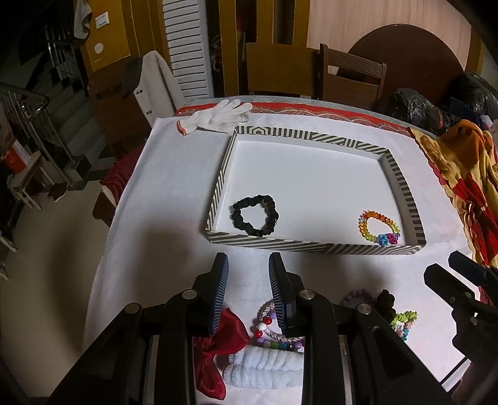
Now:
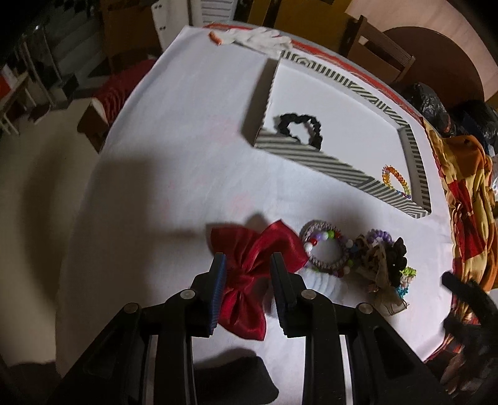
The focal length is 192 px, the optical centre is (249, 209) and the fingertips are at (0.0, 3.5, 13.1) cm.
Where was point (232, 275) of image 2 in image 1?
[196, 351]
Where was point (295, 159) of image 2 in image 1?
[249, 246]
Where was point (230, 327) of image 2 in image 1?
[198, 387]
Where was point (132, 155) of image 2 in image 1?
[122, 260]
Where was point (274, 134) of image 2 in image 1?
[218, 233]
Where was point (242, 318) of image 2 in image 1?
[204, 382]
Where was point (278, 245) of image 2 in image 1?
[225, 330]
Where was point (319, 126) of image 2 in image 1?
[273, 204]
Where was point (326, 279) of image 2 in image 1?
[273, 356]
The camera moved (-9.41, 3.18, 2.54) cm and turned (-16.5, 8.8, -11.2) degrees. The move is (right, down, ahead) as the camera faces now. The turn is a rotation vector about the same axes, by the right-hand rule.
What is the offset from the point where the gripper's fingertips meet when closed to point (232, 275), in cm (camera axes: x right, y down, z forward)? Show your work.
Same point in image 1: (196, 351)
Lens distortion: too large to triangulate
Estimated depth ~ 15.6 cm
Right of the camera ~ -1.5 cm
Down from the camera ~ 5.6 cm
Offset = (right, down, depth) - fingertips = (-1.5, 5.6, 15.6) - (0.0, 3.5, 13.1) = (-1.5, 2.1, 2.5) cm
Between the fingers? no
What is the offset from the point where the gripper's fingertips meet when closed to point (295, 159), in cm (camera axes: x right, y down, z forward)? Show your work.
Same point in image 1: (249, 246)
Lens distortion: small
Without the rotation = (249, 246) rotated by (16.5, -8.8, 11.2) degrees = (218, 187)
Shift in x = 218 - 295 = -77 px
Pixels from centre = 218 - 249 = -31 px
Depth = (focal length * move right - pixels from centre * move ahead) / shift = (192 * (-9.41) - (-31) * 2.54) / (-77) = (-1806.72 - (-78.74)) / (-77) = -1727.98 / (-77) = 22.4 cm
Right of the camera ~ 5.6 cm
Down from the camera ~ -6.2 cm
Offset = (right, down, depth) - fingertips = (5.6, -6.2, 22.4) - (0.0, 3.5, 13.1) = (5.6, -9.7, 9.3) cm
Between the fingers? no
